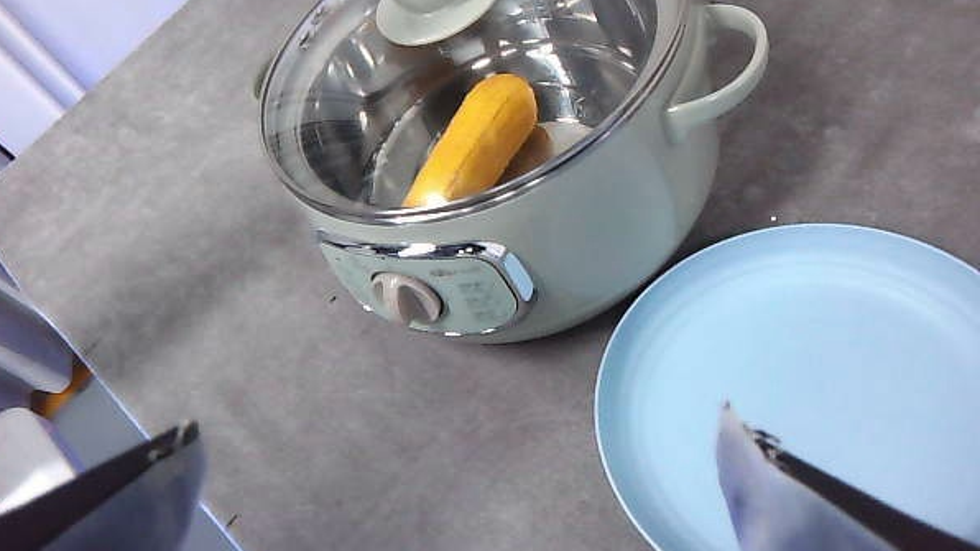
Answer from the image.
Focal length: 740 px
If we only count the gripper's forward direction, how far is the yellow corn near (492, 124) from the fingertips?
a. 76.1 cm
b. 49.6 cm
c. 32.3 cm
c
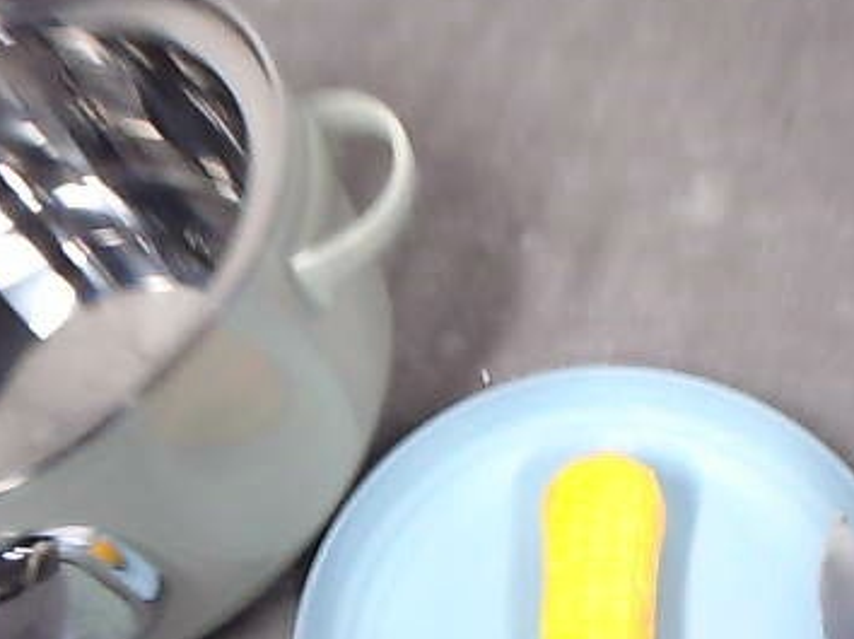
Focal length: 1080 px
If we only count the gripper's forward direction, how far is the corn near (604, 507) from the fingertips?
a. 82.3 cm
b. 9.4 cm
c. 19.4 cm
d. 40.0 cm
c
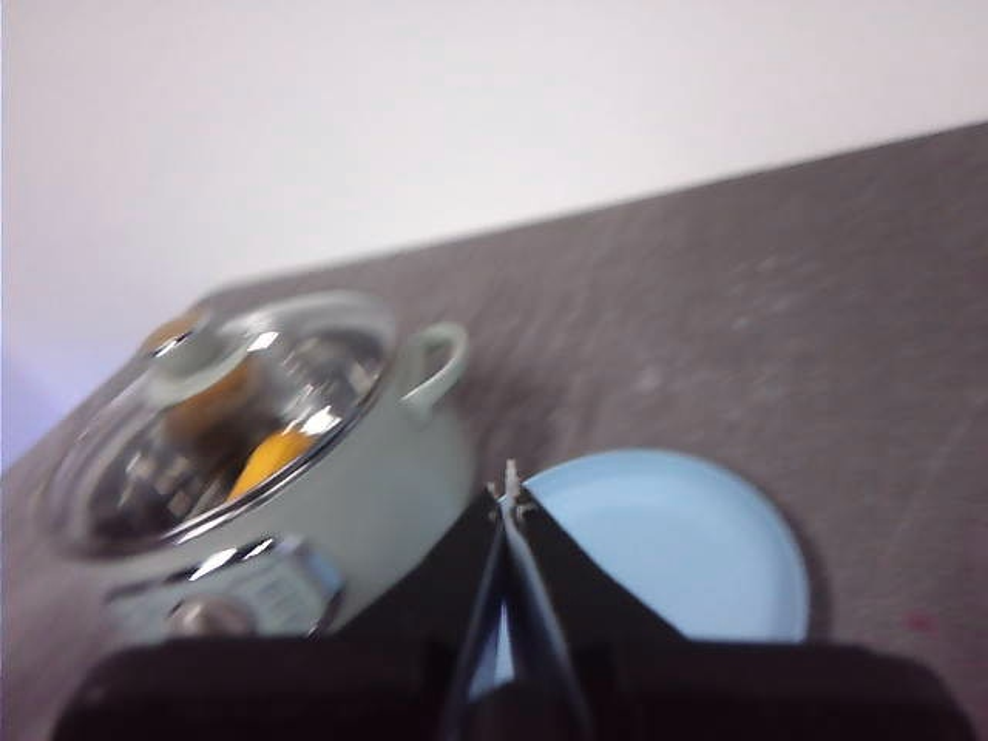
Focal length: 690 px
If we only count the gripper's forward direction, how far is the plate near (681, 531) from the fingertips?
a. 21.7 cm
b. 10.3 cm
a
